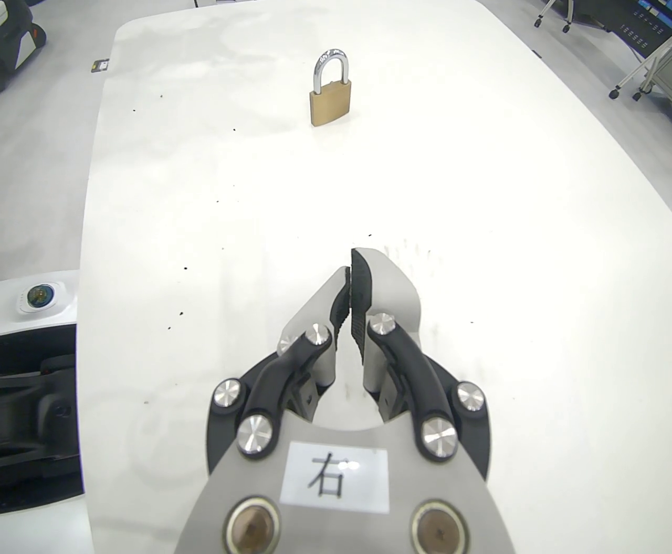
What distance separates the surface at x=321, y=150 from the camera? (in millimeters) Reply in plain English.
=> In camera coordinates, the surface at x=321, y=150 has a depth of 246 mm.
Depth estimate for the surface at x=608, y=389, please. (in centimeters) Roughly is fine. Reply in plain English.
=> Along the camera's viewing axis, the surface at x=608, y=389 is 17 cm out.
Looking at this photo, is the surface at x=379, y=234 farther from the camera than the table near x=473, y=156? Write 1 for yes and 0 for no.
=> 0
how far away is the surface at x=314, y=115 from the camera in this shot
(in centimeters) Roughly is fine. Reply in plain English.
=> The camera is separated from the surface at x=314, y=115 by 25 cm.
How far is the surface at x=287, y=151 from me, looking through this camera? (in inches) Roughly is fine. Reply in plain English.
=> Relative to the camera, the surface at x=287, y=151 sits at a depth of 10 in.
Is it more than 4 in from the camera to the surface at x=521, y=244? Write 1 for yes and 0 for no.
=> 1
